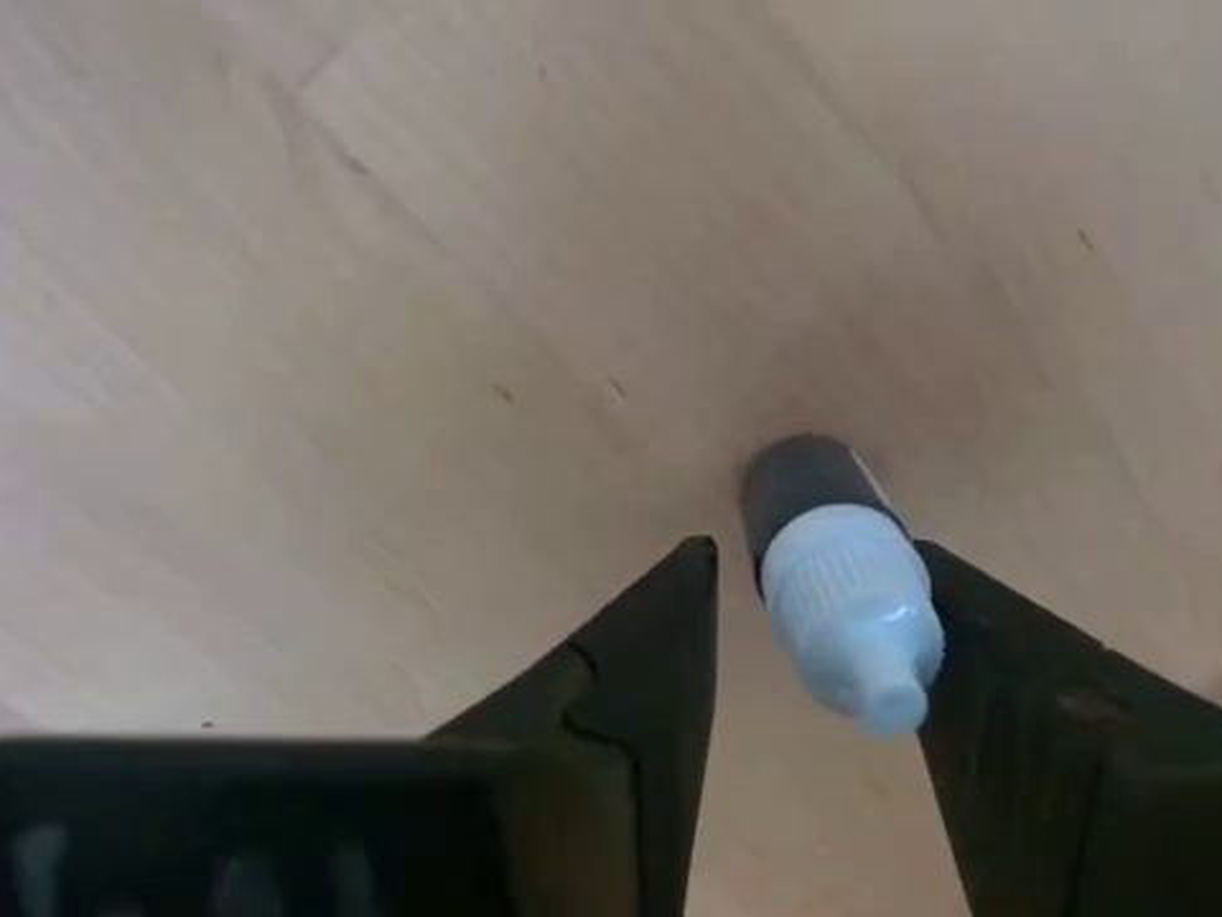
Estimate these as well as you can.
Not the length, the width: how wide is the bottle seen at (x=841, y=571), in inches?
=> Somewhere near 0.6 in.
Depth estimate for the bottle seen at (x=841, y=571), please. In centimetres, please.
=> Depth: 8.2 cm.
